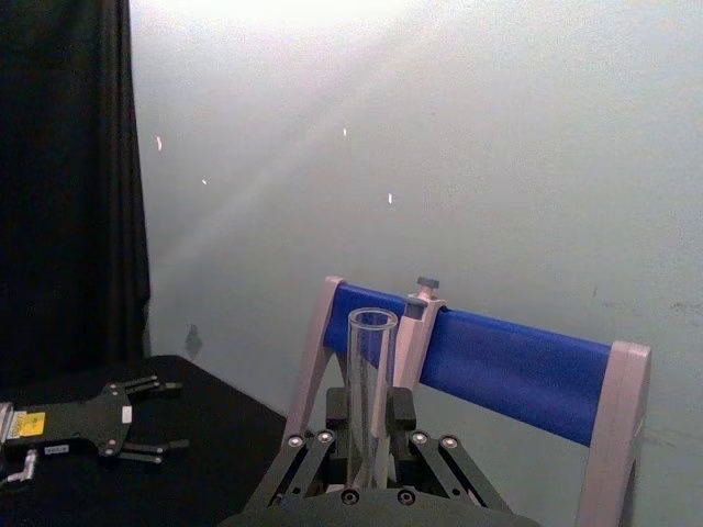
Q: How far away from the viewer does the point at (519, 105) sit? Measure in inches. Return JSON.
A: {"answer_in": 16.3}
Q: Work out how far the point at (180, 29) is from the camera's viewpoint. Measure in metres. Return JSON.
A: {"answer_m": 0.806}
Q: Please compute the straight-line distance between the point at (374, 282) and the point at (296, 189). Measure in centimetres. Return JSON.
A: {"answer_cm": 19.2}
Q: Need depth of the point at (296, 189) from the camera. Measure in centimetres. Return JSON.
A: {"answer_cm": 64.0}
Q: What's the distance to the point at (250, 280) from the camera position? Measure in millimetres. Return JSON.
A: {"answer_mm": 737}
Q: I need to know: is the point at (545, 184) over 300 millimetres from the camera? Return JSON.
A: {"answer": true}
